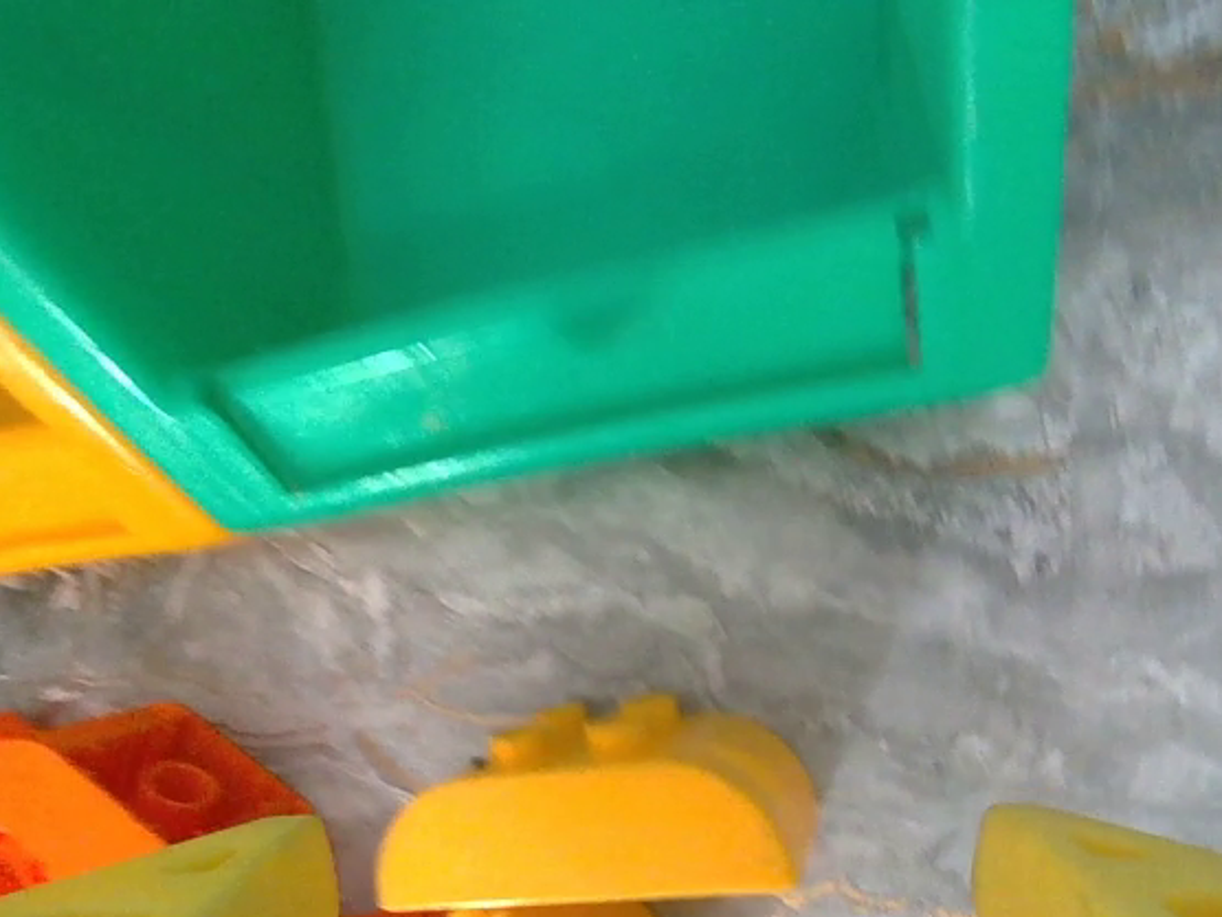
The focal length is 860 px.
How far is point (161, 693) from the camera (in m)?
0.180
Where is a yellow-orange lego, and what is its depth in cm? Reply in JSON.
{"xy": [649, 803], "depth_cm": 11.8}
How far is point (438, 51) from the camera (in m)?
0.156
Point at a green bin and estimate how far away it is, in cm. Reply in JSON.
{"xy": [361, 253], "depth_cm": 16.1}
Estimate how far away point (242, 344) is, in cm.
13.2
